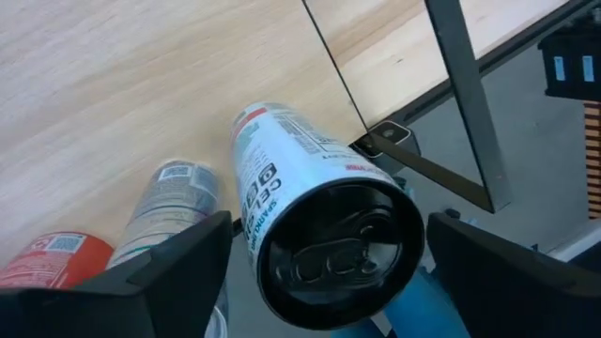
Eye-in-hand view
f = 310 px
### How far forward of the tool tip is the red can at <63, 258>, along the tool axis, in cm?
5.9 centimeters

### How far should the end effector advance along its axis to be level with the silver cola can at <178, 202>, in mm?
52 millimeters

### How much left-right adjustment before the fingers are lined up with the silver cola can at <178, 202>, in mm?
78 millimeters to the left

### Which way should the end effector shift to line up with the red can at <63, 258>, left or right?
Left

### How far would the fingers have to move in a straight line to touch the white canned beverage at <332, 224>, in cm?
0.5 centimeters

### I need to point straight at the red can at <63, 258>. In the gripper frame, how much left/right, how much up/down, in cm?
15.8 centimeters to the left; 5.8 centimeters down

